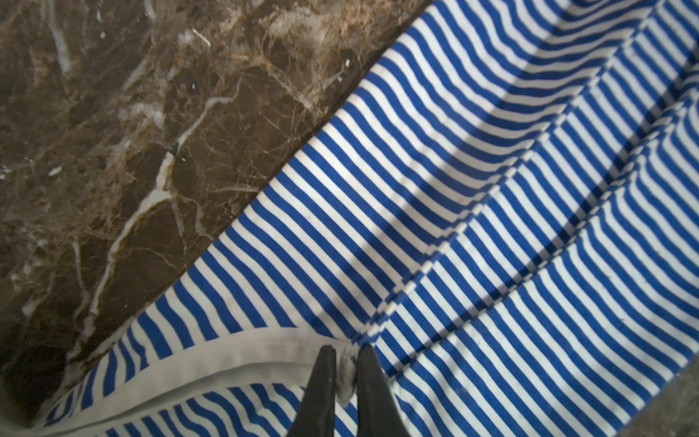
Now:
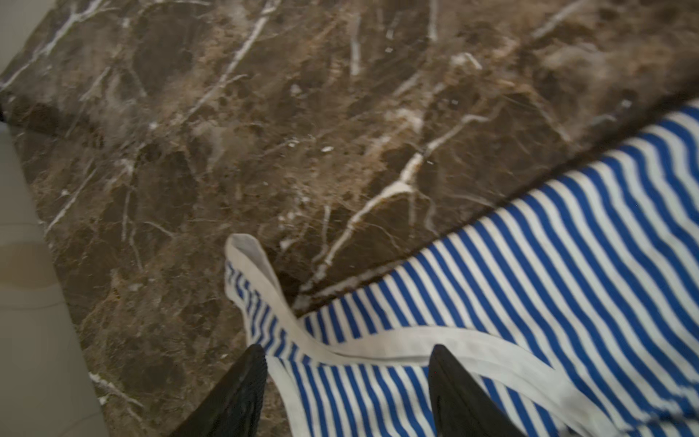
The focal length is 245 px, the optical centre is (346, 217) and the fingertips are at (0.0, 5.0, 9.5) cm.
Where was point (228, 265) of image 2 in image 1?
out of view
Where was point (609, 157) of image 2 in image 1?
[335, 117]
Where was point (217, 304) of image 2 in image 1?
out of view
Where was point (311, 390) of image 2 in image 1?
out of view
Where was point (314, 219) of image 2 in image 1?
[61, 264]
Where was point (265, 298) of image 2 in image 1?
out of view
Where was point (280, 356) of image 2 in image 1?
out of view
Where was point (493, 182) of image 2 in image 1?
[253, 166]
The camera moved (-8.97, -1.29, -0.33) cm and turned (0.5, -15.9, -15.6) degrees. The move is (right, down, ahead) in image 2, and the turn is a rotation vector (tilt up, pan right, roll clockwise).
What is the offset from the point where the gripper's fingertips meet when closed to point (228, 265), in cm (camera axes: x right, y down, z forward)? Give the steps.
Same point in image 1: out of view, so can't triangulate
Estimated depth ≈ 18.0 cm
Right of the camera ≈ -8.7 cm
Down from the camera ≈ 3.3 cm
Offset = (right, down, depth) - fingertips = (-8.7, 3.3, 18.0) - (0.0, 5.0, 9.5) = (-8.7, -1.7, 8.5) cm
If I closed now, would that point be between the fingertips? no
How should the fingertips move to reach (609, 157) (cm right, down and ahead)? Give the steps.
Same point in image 1: (335, 117)
Lens distortion: small
Without the rotation = (335, 117) rotated by (-0.5, 15.9, 15.6) degrees = (432, 126)
Parallax in x = 432 - 609 = -177 px
Pixels from centre = 432 - 346 = 86 px
Depth = (focal length * move right - pixels from centre * move ahead) / parallax = (245 * (-8.97) - 86 * (-0.33)) / (-177) = (-2197.65 - (-28.38)) / (-177) = -2169.27 / (-177) = 12.3 cm
Right of the camera = (x - centre x) * depth / focal length = (609 - 346) * 12.3 / 245 = 13.2 cm
Down from the camera = (y - centre y) * depth / focal length = (157 - 217) * 12.3 / 245 = -3.0 cm
Offset = (right, down, depth) - fingertips = (13.2, -3.0, 12.3) - (0.0, 5.0, 9.5) = (13.2, -8.0, 2.8) cm
If I closed now, would that point be between the fingertips? no
